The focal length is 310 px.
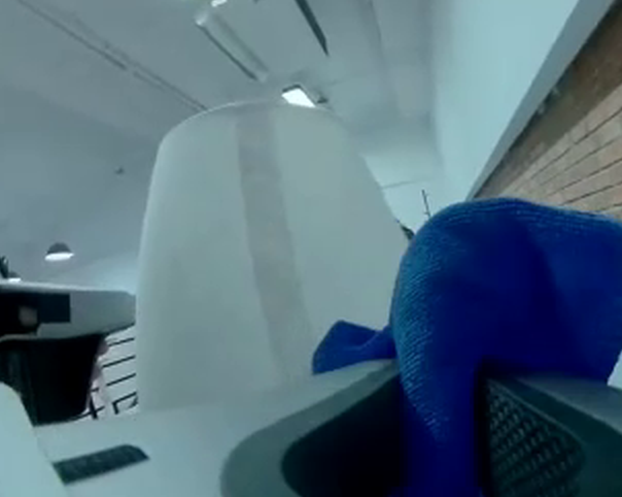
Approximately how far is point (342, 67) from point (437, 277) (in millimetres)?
3784

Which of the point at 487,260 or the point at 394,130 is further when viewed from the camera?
the point at 394,130

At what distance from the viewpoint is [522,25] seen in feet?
2.013

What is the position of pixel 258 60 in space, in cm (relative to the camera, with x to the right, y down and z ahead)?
(-54.1, -155.5, 252.7)

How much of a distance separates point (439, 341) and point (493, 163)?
1.868 meters

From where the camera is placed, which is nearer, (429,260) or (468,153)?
(429,260)

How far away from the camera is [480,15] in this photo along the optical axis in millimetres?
911

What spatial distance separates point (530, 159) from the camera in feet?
3.733

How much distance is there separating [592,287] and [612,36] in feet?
2.665

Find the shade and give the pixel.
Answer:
[495,312]

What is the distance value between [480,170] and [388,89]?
2.527m

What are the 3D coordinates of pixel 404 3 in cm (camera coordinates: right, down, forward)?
(64.2, -212.3, 216.1)

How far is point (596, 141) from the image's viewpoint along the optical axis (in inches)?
23.11

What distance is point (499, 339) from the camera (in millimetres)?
89

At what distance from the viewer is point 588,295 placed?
0.248ft

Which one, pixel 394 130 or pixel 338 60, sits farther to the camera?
pixel 394 130

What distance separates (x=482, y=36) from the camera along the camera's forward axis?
963 mm

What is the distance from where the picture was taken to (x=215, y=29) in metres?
2.089
